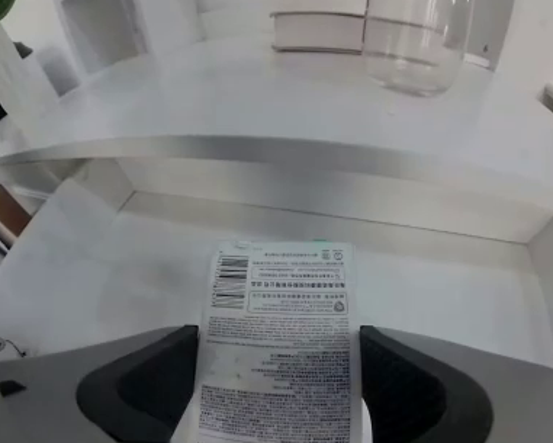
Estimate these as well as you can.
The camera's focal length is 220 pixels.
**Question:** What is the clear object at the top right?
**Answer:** It is a clear glass container.

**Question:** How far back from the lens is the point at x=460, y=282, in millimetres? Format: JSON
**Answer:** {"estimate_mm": 170}

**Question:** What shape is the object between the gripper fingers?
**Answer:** It is roughly rectangular and flat.

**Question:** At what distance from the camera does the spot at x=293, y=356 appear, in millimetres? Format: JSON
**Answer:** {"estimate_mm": 79}

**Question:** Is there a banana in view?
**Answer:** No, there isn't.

